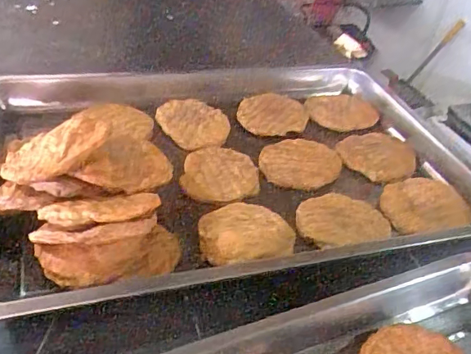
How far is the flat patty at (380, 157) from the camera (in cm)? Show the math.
Endpoints: (340, 157), (416, 157)
Real size ≈ 10.8 cm
Apparent size = 416 - 340 = 76 px
Focal length ≈ 490 px
Depth = focal length * real size / apparent size = 490 * 10.8 / 76 = 69.6 cm
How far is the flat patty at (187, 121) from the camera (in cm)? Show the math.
Endpoints: (156, 122), (230, 123)
Real size ≈ 10.3 cm
Apparent size = sqrt((230 - 156)^2 + (123 - 122)^2) = 74 px
Depth = focal length * real size / apparent size = 490 * 10.3 / 74 = 68.2 cm
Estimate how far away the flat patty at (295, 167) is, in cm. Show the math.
Endpoints: (258, 158), (341, 168)
Real size ≈ 11.1 cm
Apparent size = sqrt((341 - 258)^2 + (168 - 158)^2) = 84 px
Depth = focal length * real size / apparent size = 490 * 11.1 / 84 = 64.8 cm
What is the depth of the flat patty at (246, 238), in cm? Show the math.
Endpoints: (199, 248), (295, 232)
Real size ≈ 10.3 cm
Apparent size = sqrt((295 - 199)^2 + (248 - 232)^2) = 97 px
Depth = focal length * real size / apparent size = 490 * 10.3 / 97 = 52.0 cm
